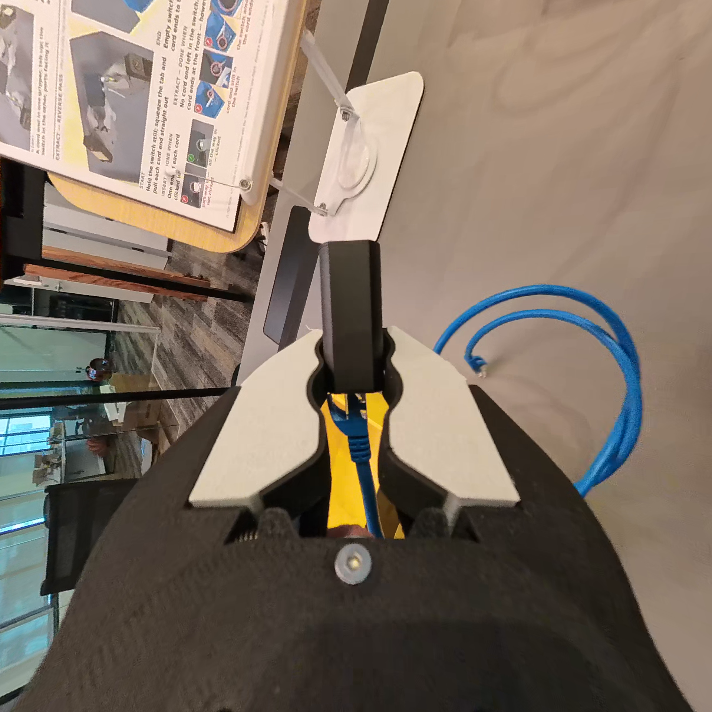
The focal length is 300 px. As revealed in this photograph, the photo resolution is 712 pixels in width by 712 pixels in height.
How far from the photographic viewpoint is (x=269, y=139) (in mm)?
308

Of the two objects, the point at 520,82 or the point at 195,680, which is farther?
the point at 520,82

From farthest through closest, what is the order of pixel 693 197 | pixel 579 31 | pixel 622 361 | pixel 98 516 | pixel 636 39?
pixel 98 516 > pixel 579 31 > pixel 636 39 > pixel 693 197 > pixel 622 361

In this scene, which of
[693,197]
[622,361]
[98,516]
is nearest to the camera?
[622,361]

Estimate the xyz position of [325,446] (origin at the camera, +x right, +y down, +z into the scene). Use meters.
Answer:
(-0.008, 0.022, 0.073)

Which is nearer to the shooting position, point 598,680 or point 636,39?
point 598,680

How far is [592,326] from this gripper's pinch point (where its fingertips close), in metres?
0.16

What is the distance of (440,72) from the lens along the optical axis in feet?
1.17

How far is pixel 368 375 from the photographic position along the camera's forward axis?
0.335 ft

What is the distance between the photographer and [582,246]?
0.839ft

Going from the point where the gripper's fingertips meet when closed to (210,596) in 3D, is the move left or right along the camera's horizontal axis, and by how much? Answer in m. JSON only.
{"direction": "left", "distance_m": 0.022}

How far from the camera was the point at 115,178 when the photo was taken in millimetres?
323

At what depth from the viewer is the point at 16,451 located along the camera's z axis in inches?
185.65

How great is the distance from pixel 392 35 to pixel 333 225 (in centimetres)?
25.4

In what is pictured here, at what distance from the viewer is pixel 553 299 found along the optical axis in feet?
0.88

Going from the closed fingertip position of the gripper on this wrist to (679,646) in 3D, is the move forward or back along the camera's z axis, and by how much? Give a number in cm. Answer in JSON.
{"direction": "forward", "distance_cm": 6.8}

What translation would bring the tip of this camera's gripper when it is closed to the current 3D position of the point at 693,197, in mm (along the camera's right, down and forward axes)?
(240, -102, 70)

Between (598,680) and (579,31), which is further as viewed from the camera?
(579,31)

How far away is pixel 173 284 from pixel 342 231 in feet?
5.60

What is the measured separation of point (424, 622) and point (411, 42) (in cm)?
56.3

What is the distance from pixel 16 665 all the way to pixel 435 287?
18.619 ft

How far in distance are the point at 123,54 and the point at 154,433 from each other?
4.16 metres

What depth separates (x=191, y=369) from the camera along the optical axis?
291.5 cm

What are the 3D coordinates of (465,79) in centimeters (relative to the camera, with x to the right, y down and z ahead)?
(12.2, -30.8, 33.3)

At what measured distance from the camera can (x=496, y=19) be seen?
0.31 metres

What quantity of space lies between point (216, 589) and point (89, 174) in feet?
1.47

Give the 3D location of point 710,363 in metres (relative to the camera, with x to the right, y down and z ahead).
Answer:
(0.243, 0.005, 0.205)
